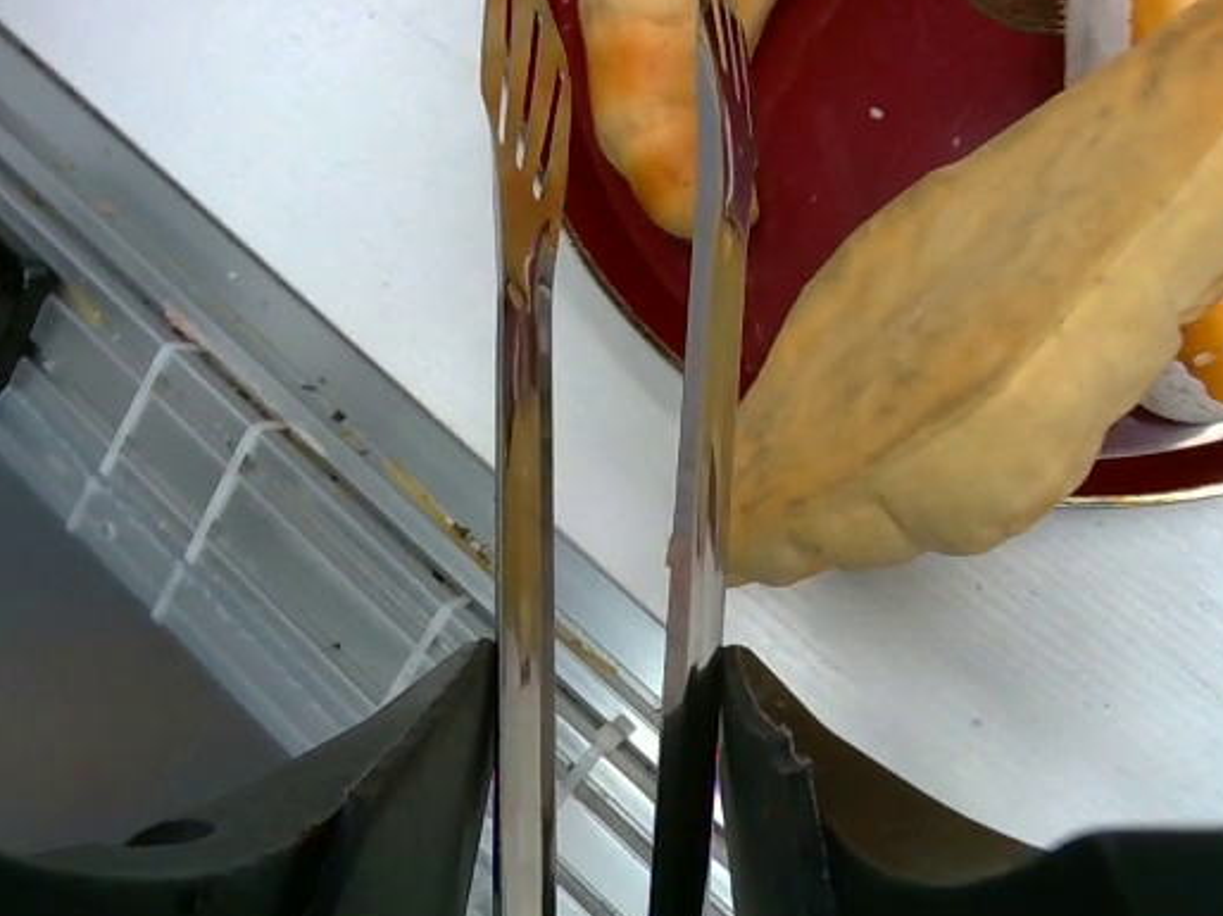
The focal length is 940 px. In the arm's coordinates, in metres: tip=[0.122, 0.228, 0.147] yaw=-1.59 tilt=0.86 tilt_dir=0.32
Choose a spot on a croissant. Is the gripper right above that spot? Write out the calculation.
Croissant: at (636, 22)
Going straight down, the gripper lands at: (788, 586)
Error right in the picture ≈ -0.032 m
Error up in the picture ≈ 0.144 m
Picture right, in the arm's axes = (cos(yaw), sin(yaw)) = (cos(-1.59), sin(-1.59)) = (-0.019, -1.000)
Picture up, in the arm's axes = (-sin(yaw), cos(yaw)) = (1.000, -0.019)
Move = error right · picture right + error up · picture up = -0.032 · (-0.019, -1.000) + 0.144 · (1.000, -0.019) = (0.145, 0.029) m
New position = tip + move = (0.122, 0.228) + (0.145, 0.029) = (0.267, 0.257) m
Length of the move = √(0.145² + 0.029²) = 0.148 m
Lined up (within 0.02 m)? 0.148 ≥ 0.02, so no
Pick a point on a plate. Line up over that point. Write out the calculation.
Plate: at (886, 77)
Going straight down, the gripper lands at: (788, 586)
Error right in the picture ≈ 0.025 m
Error up in the picture ≈ 0.139 m
Picture right, in the arm's axes = (cos(yaw), sin(yaw)) = (cos(-1.59), sin(-1.59)) = (-0.019, -1.000)
Picture up, in the arm's axes = (-sin(yaw), cos(yaw)) = (1.000, -0.019)
Move = error right · picture right + error up · picture up = 0.025 · (-0.019, -1.000) + 0.139 · (1.000, -0.019) = (0.139, -0.028) m
New position = tip + move = (0.122, 0.228) + (0.139, -0.028) = (0.261, 0.200) m
Length of the move = √(0.139² + (-0.028)²) = 0.142 m
Lined up before the move (within 0.02 m)? 0.142 ≥ 0.02, so no
